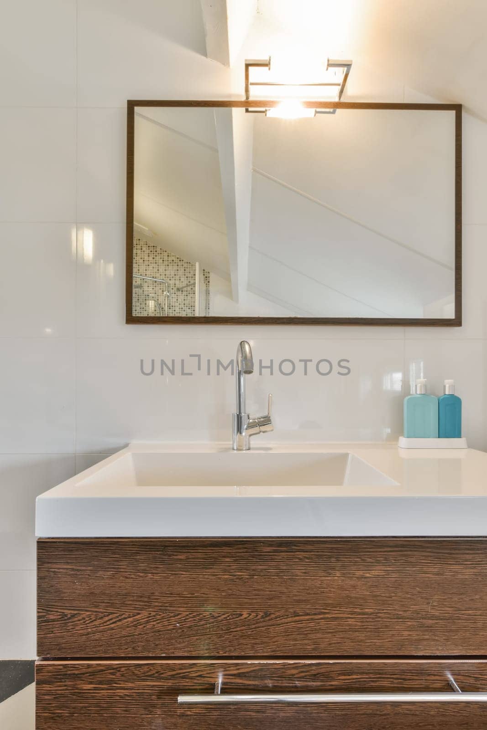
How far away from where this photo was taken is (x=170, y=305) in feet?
4.33

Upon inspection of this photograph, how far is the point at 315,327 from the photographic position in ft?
4.42

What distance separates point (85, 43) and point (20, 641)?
162 cm

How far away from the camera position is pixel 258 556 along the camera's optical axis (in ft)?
2.39

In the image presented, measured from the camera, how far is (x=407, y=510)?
0.73 metres

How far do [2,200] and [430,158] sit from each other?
1174 millimetres

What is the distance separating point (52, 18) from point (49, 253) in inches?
25.3

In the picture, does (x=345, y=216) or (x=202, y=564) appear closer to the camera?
(x=202, y=564)

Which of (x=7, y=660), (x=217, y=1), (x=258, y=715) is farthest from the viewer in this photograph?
(x=7, y=660)

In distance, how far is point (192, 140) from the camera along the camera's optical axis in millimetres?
1323

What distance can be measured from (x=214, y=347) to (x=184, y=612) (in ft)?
2.45

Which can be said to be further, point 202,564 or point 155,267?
point 155,267

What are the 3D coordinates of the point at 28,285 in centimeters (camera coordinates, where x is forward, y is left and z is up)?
(134, 59, 22)

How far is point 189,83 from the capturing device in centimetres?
134

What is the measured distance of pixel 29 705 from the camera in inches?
46.0

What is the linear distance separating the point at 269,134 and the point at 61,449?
3.36 ft

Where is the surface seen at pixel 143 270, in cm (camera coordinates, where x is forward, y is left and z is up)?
(132, 27, 26)

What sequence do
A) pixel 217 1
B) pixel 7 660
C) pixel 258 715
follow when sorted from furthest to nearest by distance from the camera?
pixel 7 660 → pixel 217 1 → pixel 258 715

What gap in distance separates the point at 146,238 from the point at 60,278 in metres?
0.26

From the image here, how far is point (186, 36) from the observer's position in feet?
4.36

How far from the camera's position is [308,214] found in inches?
52.2

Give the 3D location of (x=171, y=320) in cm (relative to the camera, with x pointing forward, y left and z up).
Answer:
(132, 19, 12)
